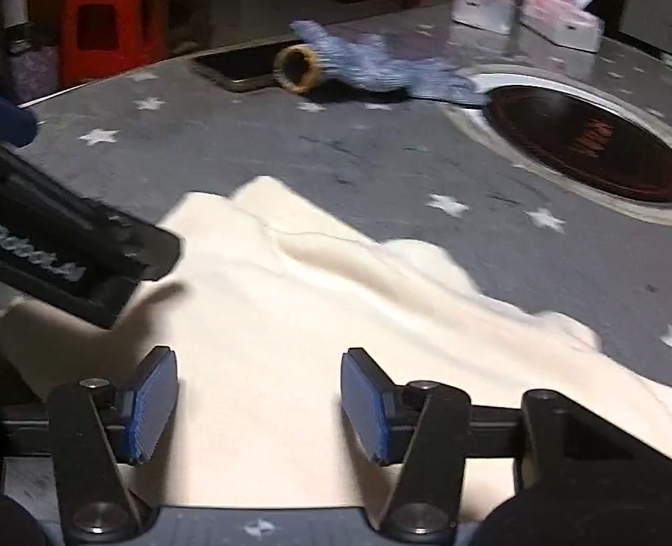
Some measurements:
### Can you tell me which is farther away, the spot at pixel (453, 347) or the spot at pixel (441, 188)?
The spot at pixel (441, 188), by depth.

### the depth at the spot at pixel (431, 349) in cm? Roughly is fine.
Roughly 22 centimetres.

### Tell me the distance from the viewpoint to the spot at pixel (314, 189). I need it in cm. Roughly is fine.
33 centimetres, roughly.

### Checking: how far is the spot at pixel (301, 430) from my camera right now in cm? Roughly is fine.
It's roughly 18 centimetres from the lens.

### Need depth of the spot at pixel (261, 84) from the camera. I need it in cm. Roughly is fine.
About 44 centimetres.

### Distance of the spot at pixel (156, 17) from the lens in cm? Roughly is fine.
Maybe 189 centimetres.

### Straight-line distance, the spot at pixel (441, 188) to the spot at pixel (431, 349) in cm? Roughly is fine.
Looks like 16 centimetres.

